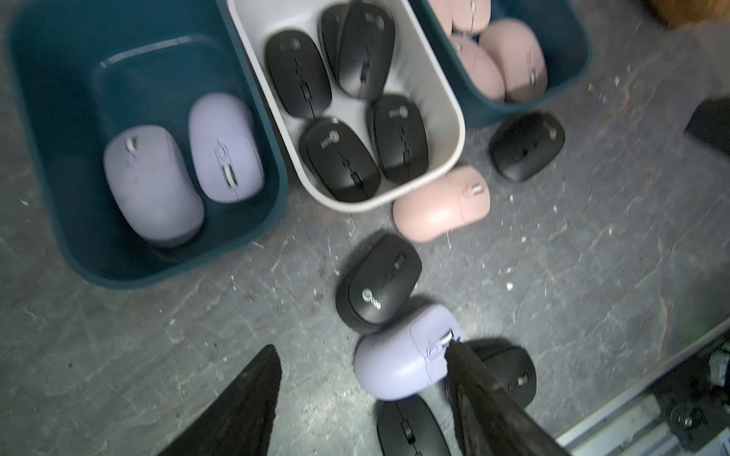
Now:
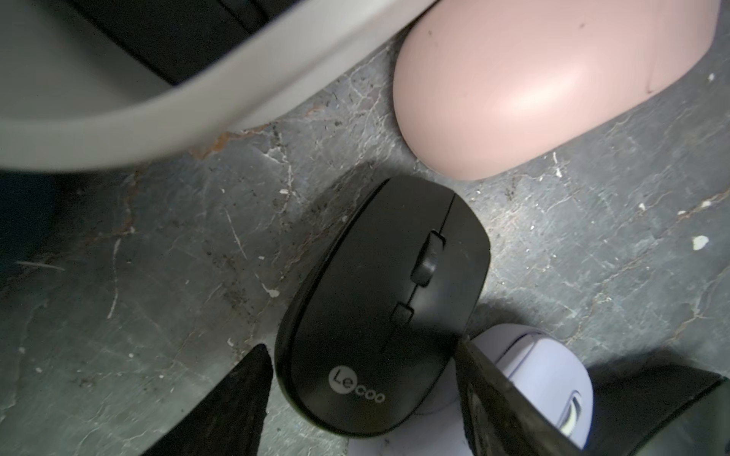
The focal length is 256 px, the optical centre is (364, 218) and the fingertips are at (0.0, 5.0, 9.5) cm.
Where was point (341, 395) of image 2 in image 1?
[366, 302]
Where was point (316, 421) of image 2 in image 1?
[354, 313]
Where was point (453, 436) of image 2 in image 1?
[402, 333]
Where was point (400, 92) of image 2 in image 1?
[395, 211]
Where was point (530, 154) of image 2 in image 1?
[434, 234]
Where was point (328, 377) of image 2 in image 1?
[362, 293]
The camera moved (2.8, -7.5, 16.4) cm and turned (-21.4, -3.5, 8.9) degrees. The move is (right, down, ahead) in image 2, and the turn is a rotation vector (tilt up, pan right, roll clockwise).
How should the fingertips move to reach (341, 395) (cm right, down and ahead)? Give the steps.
Same point in image 1: (366, 302)
Lens distortion: small
With the camera's turn undone = (366, 302) rotated by (21.4, 3.5, -8.9) degrees = (386, 202)
Shift in y = 202 − 395 = -193 px
Pixels from centre = 202 − 218 = -16 px
Depth = (focal length × move down − pixels from centre × move ahead) / shift = (256 × (-7.5) − (-16) × 16.4) / (-193) = (-1920 − (-262.4)) / (-193) = -1657.6 / (-193) = 8.6 cm
Right of the camera ≈ -0.8 cm
Down from the camera ≈ 5.6 cm
Offset = (right, down, depth) − fingertips = (-0.8, 5.6, 8.6) − (0.0, 5.0, 9.5) = (-0.8, 0.6, -0.9) cm
Between the fingers? yes
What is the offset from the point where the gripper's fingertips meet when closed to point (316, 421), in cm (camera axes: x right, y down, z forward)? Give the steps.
Same point in image 1: (354, 313)
Lens distortion: small
With the camera's turn undone = (354, 313) rotated by (21.4, 3.5, -8.9) degrees = (377, 213)
Shift in y = 213 − 421 = -208 px
Pixels from centre = 213 − 218 = -5 px
Depth = (focal length × move down − pixels from centre × move ahead) / shift = (256 × (-7.5) − (-5) × 16.4) / (-208) = (-1920 − (-82)) / (-208) = -1838 / (-208) = 8.8 cm
Right of the camera ≈ -1.7 cm
Down from the camera ≈ 6.6 cm
Offset = (right, down, depth) − fingertips = (-1.7, 6.6, 8.8) − (0.0, 5.0, 9.5) = (-1.7, 1.6, -0.7) cm
Between the fingers? maybe
